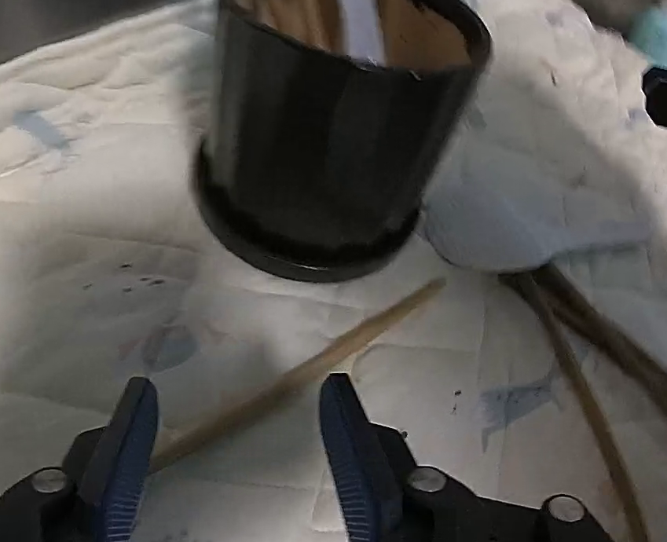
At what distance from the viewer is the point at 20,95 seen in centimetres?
19.2

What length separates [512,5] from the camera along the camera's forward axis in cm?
42.7

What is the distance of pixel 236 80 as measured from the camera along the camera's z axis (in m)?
0.15

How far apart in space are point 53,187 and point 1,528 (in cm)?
19.2

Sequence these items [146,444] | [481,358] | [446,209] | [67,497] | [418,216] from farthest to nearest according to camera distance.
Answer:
1. [446,209]
2. [418,216]
3. [481,358]
4. [146,444]
5. [67,497]

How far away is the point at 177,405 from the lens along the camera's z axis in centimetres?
17.1

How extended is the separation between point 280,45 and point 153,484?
15.2 centimetres

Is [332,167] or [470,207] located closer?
[332,167]

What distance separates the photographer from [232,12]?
132 millimetres

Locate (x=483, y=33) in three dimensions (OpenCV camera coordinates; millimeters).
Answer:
(61, -88, 163)

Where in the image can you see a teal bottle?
(662, 30)

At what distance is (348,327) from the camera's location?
0.21m

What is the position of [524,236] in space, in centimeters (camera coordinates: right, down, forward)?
(11.1, -1.9, 26.4)

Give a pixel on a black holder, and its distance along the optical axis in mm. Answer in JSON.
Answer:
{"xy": [340, 139], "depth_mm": 152}

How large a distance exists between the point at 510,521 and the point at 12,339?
186 mm

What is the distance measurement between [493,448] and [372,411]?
5.8 centimetres

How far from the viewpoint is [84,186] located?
0.21m

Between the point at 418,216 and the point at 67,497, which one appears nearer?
the point at 67,497

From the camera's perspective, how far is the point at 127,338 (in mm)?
179
